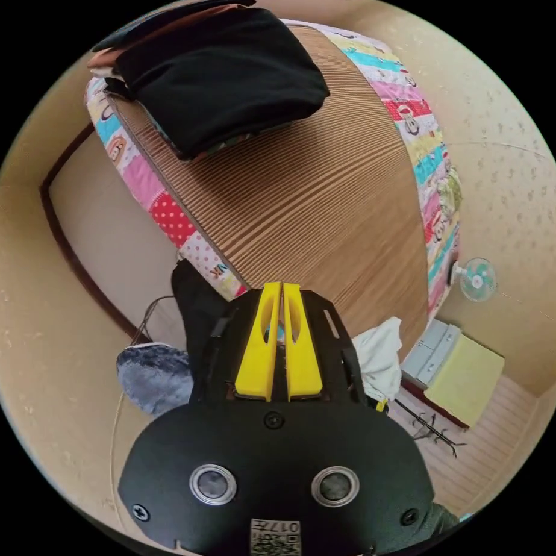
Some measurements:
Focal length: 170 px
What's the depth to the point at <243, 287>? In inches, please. 13.6 inches.
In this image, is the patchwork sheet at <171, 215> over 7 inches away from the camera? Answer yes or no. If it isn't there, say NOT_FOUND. Yes.
